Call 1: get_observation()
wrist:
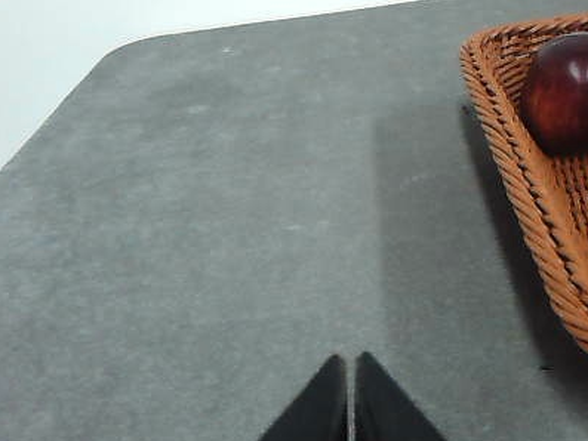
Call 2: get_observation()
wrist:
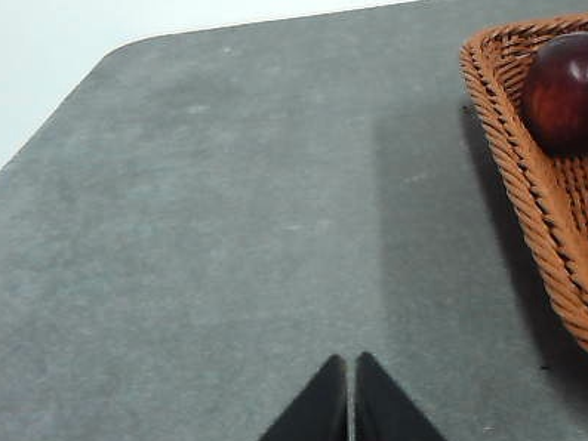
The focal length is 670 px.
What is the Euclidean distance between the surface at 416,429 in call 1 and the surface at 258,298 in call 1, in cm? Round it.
24 centimeters.
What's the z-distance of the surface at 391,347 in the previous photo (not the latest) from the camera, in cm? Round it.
29 centimeters.
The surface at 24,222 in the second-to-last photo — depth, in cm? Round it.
44 centimeters.
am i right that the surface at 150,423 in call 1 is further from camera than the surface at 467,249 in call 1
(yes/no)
No.
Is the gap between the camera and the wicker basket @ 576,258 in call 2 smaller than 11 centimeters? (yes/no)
No.
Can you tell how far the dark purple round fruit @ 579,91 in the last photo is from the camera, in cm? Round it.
34 centimeters.
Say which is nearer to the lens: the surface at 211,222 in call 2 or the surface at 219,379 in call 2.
The surface at 219,379 in call 2.
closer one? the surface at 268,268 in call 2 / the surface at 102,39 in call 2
The surface at 268,268 in call 2.
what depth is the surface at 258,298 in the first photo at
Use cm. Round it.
33 centimeters.
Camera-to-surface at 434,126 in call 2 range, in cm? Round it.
45 centimeters.
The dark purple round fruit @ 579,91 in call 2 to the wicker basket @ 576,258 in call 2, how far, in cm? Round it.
15 centimeters.
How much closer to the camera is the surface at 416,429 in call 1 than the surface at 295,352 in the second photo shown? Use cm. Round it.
20 centimeters.
